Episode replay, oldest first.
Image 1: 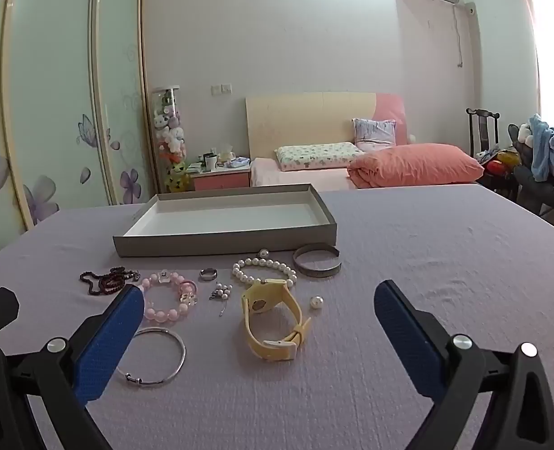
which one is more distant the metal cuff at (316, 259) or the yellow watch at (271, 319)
the metal cuff
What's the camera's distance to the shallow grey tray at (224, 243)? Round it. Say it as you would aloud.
fifteen inches
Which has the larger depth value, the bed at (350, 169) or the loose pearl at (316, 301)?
the bed
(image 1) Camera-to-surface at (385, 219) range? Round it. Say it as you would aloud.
eighteen inches
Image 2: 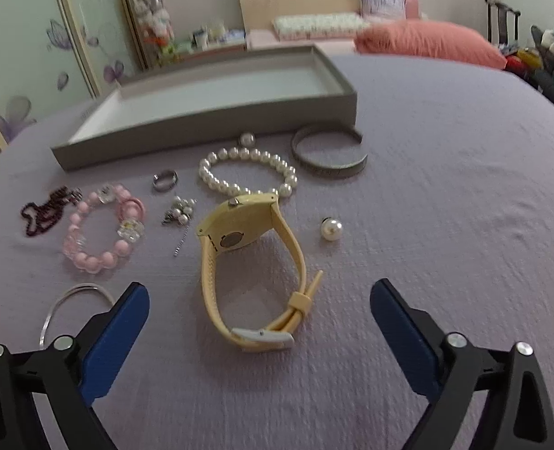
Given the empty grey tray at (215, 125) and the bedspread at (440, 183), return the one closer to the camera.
the bedspread
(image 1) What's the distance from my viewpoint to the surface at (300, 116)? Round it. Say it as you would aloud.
eighty-eight inches
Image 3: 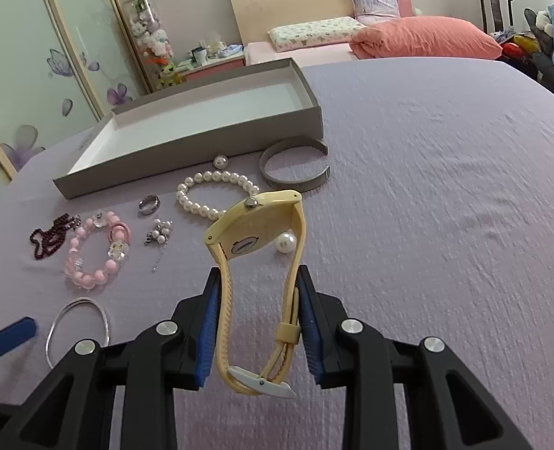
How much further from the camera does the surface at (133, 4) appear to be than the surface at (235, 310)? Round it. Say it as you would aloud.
forty-eight inches
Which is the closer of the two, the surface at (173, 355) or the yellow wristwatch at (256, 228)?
the surface at (173, 355)
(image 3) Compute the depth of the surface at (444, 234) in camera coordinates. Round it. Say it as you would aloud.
six inches
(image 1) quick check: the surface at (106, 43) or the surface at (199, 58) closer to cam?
the surface at (106, 43)
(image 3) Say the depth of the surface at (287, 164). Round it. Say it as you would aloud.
ten inches
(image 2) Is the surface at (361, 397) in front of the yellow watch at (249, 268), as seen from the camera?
yes
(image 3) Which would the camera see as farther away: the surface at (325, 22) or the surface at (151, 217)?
the surface at (325, 22)
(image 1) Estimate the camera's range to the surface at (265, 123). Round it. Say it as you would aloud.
eighty-eight inches
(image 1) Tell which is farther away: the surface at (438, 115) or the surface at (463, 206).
the surface at (438, 115)
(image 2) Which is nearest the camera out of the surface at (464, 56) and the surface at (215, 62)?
the surface at (215, 62)
